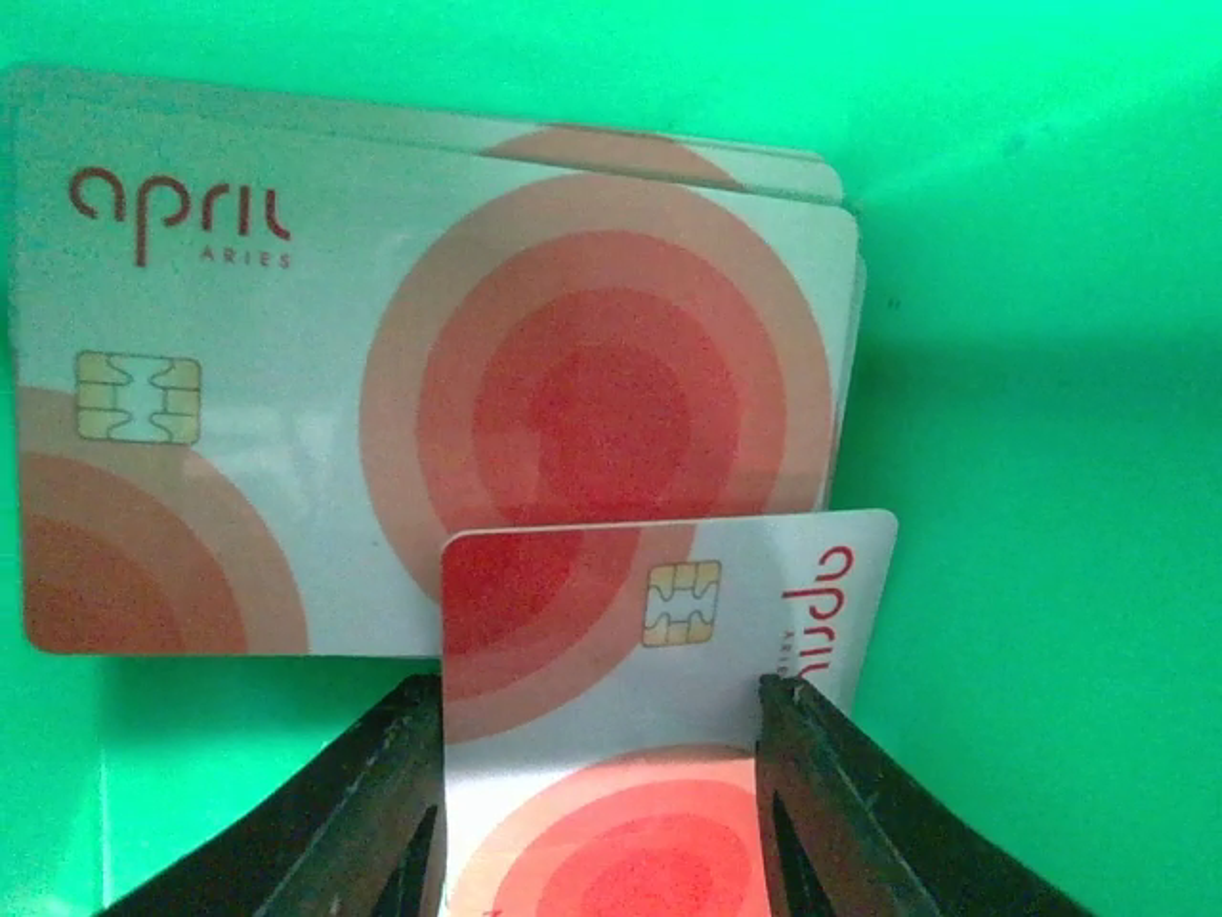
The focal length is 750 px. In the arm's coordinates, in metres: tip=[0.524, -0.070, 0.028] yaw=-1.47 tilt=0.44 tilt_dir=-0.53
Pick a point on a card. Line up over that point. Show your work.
Card: at (608, 648)
Where the gripper would land: (610, 717)
Offset right in the picture: about -0.003 m
Offset up in the picture: about 0.012 m
Picture right, in the arm's axes = (cos(yaw), sin(yaw)) = (cos(-1.47), sin(-1.47)) = (0.101, -0.995)
Picture up, in the arm's axes = (-sin(yaw), cos(yaw)) = (0.995, 0.101)
Move = offset right * picture right + offset up * picture up = -0.003 * (0.101, -0.995) + 0.012 * (0.995, 0.101) = (0.012, 0.004) m
Goal = tip + move = (0.524, -0.070) + (0.012, 0.004) = (0.536, -0.066) m
Distance to move = sqrt(0.012^2 + 0.004^2) = 0.013 m
Lined up before the move (within 0.02 m)? 0.013 < 0.02, so yes
